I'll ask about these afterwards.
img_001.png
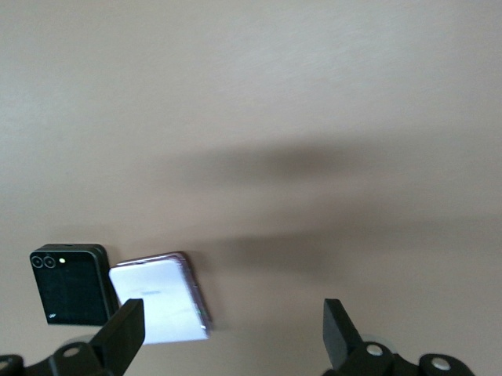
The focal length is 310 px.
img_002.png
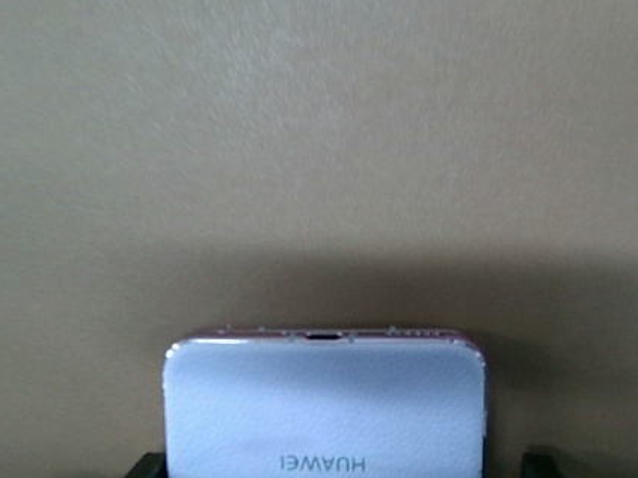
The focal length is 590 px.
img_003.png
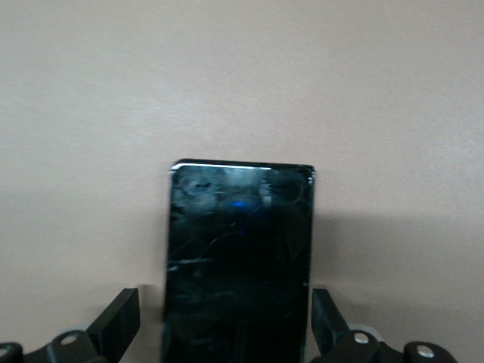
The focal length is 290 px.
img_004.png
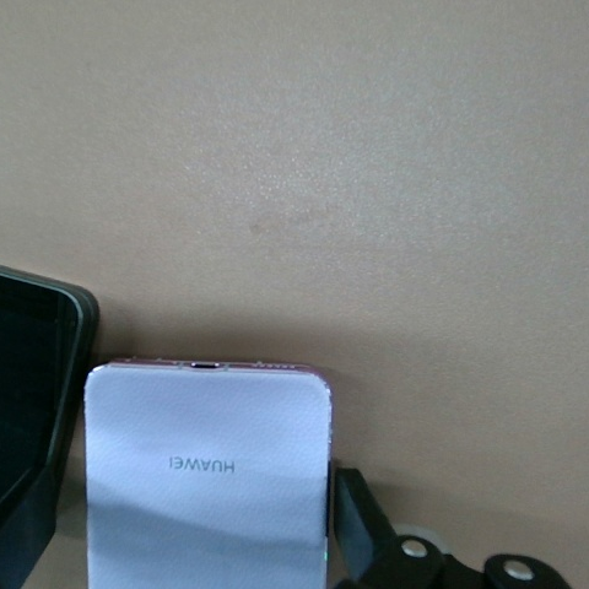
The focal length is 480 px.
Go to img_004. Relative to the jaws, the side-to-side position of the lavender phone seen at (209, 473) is 0.6cm to the right.
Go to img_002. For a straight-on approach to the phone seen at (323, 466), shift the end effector 0.4cm to the left and 1.4cm up.
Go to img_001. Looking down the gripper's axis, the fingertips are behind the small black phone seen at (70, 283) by 12.2cm.
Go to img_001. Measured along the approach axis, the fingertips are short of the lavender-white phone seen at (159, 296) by 10.6cm.
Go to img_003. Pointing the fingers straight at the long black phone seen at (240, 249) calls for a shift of 0.8cm to the right and 3.2cm up.
